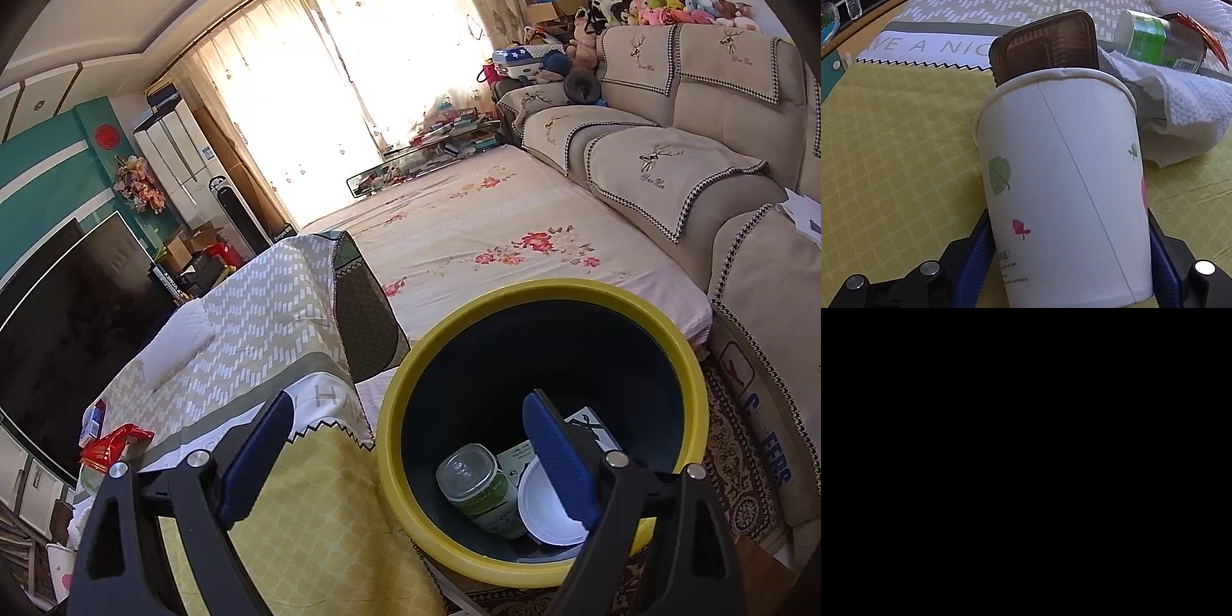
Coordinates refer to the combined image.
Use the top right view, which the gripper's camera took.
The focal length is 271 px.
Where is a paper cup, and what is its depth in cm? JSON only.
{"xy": [1065, 184], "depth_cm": 8.1}
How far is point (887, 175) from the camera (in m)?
0.14
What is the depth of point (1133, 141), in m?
0.10
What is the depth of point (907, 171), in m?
0.14
